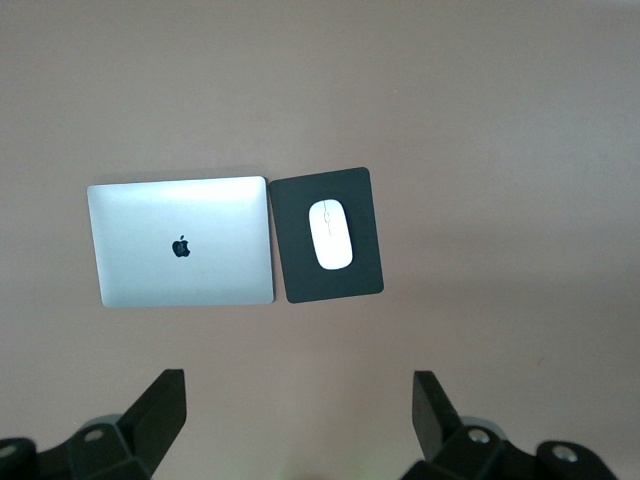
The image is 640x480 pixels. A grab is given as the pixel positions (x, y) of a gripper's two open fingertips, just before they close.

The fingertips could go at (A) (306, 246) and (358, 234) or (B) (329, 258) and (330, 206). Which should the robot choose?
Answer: A

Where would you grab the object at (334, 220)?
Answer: [[307, 238], [354, 229]]

